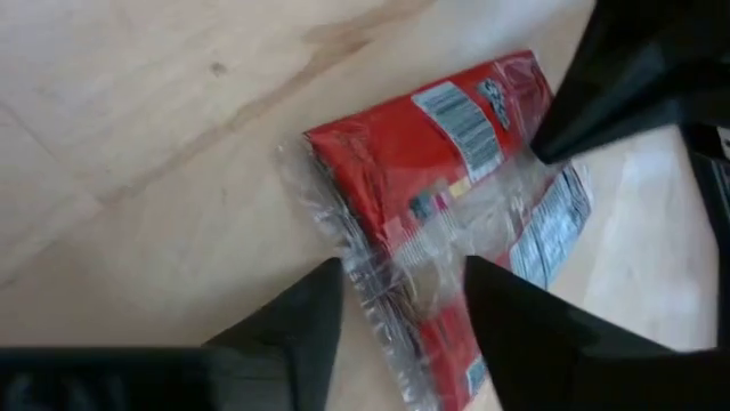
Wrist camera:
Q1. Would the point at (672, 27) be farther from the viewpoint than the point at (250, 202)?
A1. yes

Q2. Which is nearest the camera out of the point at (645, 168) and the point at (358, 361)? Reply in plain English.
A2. Going with the point at (358, 361).

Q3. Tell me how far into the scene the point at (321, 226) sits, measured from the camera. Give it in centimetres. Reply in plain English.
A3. I'd say 10.7 cm.

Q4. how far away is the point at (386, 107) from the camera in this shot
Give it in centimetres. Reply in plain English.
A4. About 11.8 cm from the camera.

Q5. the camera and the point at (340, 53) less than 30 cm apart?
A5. yes

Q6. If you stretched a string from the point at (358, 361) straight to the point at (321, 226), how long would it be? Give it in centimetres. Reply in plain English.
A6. ~4.1 cm

